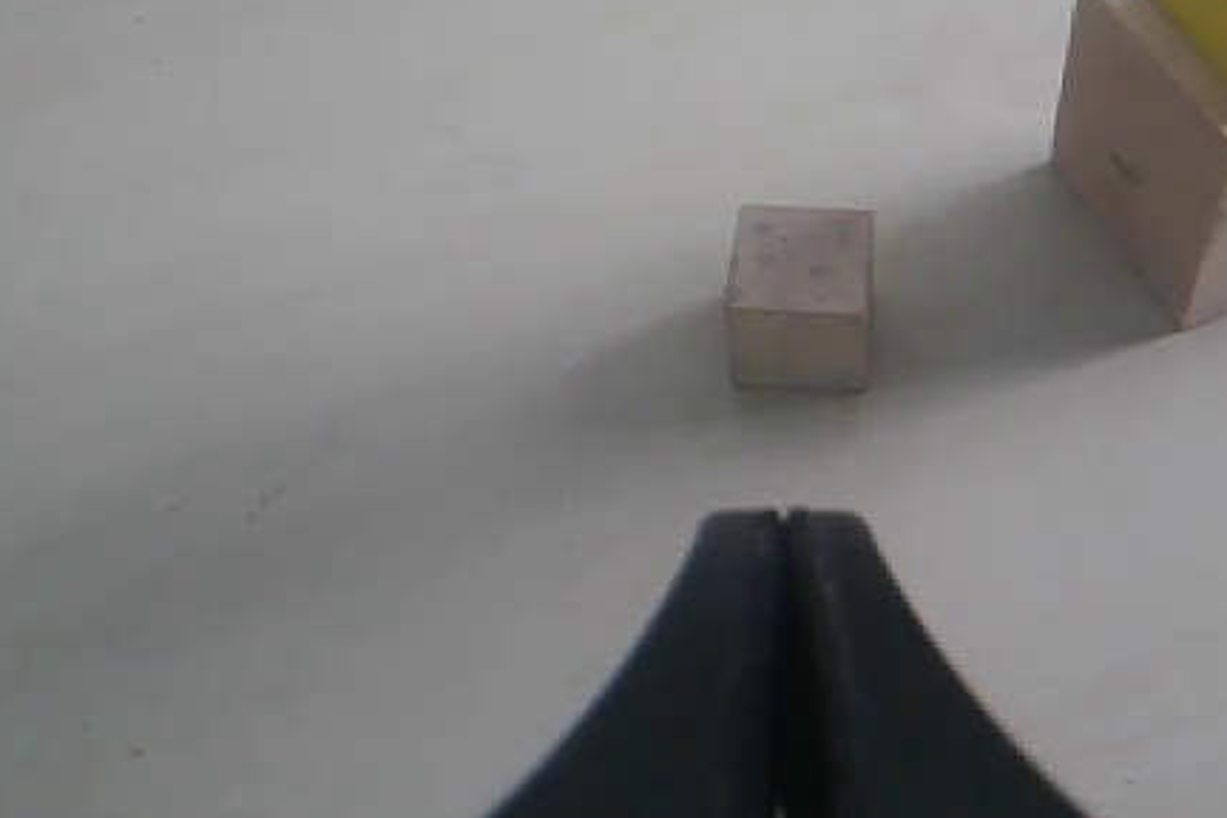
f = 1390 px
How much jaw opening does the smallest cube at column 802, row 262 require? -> 0.040 meters
